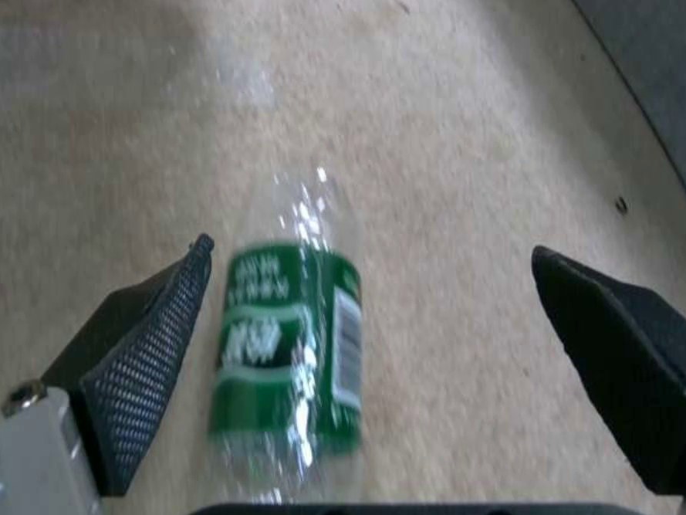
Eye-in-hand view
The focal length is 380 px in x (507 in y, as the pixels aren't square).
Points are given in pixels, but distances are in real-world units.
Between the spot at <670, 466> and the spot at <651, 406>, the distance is 0.3 inches.
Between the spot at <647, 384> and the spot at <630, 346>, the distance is 0.3 inches.
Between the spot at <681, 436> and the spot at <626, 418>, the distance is 0.5 inches.
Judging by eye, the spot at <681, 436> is 2.7 inches from the camera.
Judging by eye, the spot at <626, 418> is 3.3 inches from the camera.
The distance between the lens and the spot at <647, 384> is 3.0 inches.
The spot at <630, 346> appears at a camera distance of 3.2 inches.
